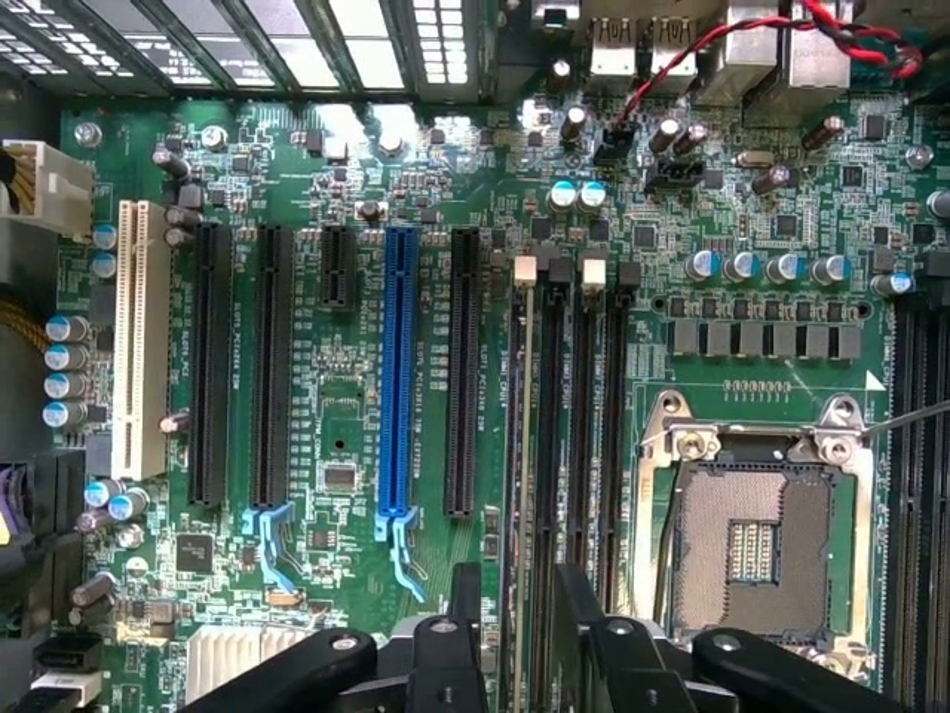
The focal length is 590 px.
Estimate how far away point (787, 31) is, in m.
0.16
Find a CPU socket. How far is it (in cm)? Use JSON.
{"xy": [759, 541], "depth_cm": 18.8}
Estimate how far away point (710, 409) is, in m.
0.19
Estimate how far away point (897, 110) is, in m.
0.19
